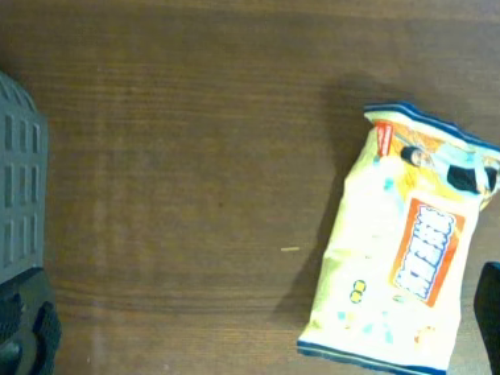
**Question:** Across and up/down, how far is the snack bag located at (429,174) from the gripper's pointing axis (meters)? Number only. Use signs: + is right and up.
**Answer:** 0.127, -0.103

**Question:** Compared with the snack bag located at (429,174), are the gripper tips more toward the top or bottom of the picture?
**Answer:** bottom

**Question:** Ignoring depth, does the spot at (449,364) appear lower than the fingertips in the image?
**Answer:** yes

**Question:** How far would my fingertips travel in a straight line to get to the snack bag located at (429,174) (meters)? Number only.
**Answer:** 0.275

